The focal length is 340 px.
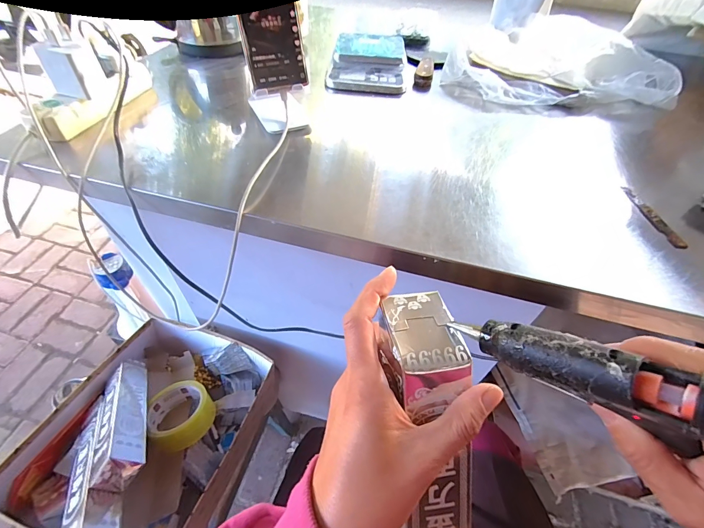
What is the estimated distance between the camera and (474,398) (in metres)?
0.192

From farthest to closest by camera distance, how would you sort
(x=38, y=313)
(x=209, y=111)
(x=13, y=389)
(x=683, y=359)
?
1. (x=38, y=313)
2. (x=13, y=389)
3. (x=209, y=111)
4. (x=683, y=359)

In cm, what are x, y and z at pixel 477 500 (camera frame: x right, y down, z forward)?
(15.7, 29.6, 43.3)

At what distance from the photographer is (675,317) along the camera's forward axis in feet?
1.013

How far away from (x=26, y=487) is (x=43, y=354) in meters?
0.799

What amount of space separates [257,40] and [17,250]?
4.585 ft

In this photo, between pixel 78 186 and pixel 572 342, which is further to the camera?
pixel 78 186

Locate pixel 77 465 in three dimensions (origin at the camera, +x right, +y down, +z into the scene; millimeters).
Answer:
(-337, 248, 424)

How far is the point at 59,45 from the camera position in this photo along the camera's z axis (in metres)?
0.389

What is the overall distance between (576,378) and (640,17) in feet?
2.941

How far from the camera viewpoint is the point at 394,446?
0.181m

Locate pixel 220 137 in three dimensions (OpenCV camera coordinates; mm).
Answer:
(-271, -262, 711)

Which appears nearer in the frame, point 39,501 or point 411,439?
point 411,439

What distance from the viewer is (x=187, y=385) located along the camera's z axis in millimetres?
523

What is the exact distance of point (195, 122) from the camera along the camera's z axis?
680mm

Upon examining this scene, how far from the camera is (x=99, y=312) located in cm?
116.3

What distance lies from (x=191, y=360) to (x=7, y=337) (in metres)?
0.931

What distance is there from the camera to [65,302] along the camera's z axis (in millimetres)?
1165

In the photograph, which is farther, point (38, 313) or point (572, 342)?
point (38, 313)

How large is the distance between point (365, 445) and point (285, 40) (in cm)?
45.4

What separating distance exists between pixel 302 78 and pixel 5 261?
1.412 metres

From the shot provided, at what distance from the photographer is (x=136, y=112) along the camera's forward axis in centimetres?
50.4

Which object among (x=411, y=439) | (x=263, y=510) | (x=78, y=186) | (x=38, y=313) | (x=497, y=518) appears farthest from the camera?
(x=38, y=313)
